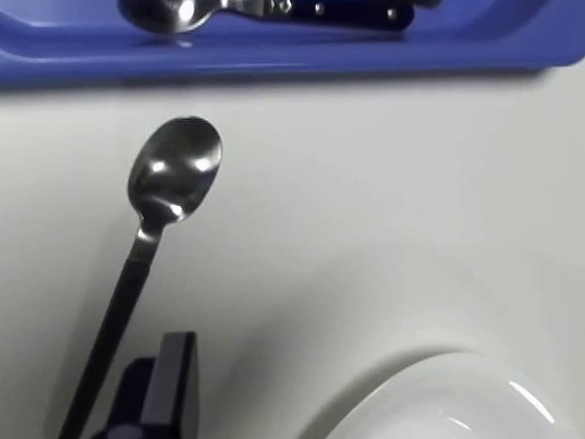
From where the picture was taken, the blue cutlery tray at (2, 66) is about 29.5 centimetres away.
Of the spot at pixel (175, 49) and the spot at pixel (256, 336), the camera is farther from the spot at pixel (256, 336).
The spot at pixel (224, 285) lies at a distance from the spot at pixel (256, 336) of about 3.7 centimetres.
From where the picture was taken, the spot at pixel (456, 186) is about 44.6 centimetres away.
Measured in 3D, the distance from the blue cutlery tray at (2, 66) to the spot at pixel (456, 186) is 26.3 centimetres.
